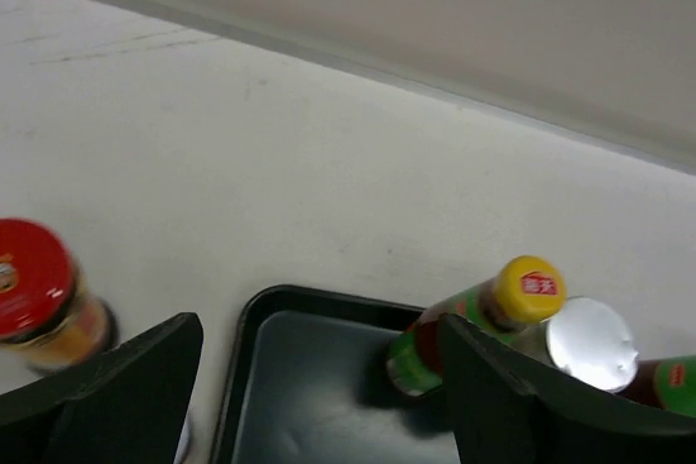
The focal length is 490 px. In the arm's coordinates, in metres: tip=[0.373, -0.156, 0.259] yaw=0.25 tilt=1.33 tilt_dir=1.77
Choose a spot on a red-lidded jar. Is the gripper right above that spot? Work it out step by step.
Red-lidded jar: pixel (12, 287)
Going straight down, the gripper lands at: (257, 432)
Error right in the image ≈ -0.137 m
Error up in the image ≈ 0.049 m
Image right, in the arm's axes = (cos(yaw), sin(yaw)) = (cos(0.25), sin(0.25)) = (0.969, 0.247)
Image up, in the arm's axes = (-sin(yaw), cos(yaw)) = (-0.247, 0.969)
Move = error right × image right + error up × image up = -0.137 × (0.969, 0.247) + 0.049 × (-0.247, 0.969) = (-0.145, 0.014) m
Target = tip + move = (0.373, -0.156) + (-0.145, 0.014) = (0.228, -0.142) m
Distance to move = √((-0.145)² + 0.014²) = 0.146 m
Lined up (within 0.02 m)? 0.146 ≥ 0.02, so no
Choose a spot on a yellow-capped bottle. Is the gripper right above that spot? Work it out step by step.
Yellow-capped bottle: pixel (526, 293)
Going straight down, the gripper lands at: (257, 432)
Error right in the image ≈ 0.112 m
Error up in the image ≈ 0.043 m
Image right, in the arm's axes = (cos(yaw), sin(yaw)) = (cos(0.25), sin(0.25)) = (0.969, 0.247)
Image up, in the arm's axes = (-sin(yaw), cos(yaw)) = (-0.247, 0.969)
Move = error right × image right + error up × image up = 0.112 × (0.969, 0.247) + 0.043 × (-0.247, 0.969) = (0.098, 0.069) m
Target = tip + move = (0.373, -0.156) + (0.098, 0.069) = (0.471, -0.087) m
Distance to move = √(0.098² + 0.069²) = 0.120 m
Lined up (within 0.02 m)? 0.120 ≥ 0.02, so no
